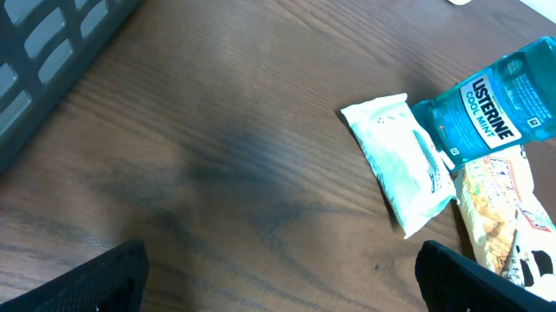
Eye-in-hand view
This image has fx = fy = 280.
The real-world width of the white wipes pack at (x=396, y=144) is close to 0.06 meters.
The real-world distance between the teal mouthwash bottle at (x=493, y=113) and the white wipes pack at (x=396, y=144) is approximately 0.08 meters.
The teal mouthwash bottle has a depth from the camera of 0.22 meters.
